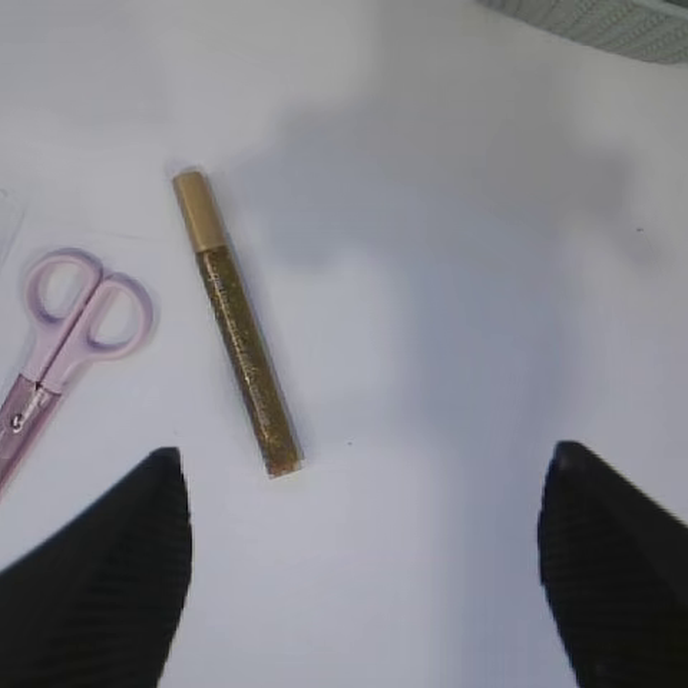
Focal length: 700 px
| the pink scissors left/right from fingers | left 4.7 inches |
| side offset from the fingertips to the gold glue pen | left 2.2 inches |
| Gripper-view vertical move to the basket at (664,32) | up |
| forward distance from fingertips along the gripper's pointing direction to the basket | 6.1 inches |
